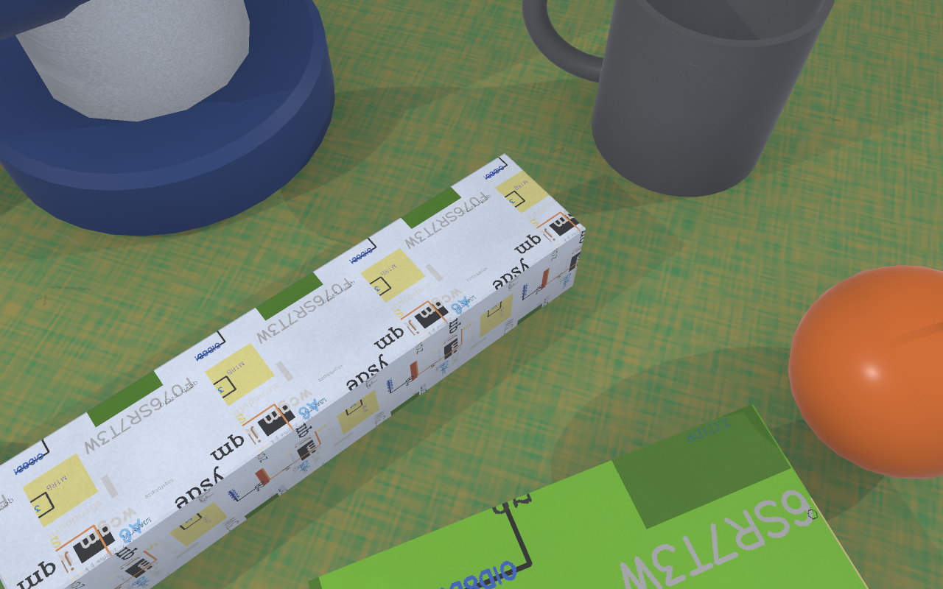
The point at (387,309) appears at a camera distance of 24.2 centimetres.
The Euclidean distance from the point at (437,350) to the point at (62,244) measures 15.5 centimetres.
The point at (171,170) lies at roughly 27.3 centimetres from the camera.
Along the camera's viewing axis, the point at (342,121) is 33.1 centimetres out.
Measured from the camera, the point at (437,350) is 24.9 centimetres away.
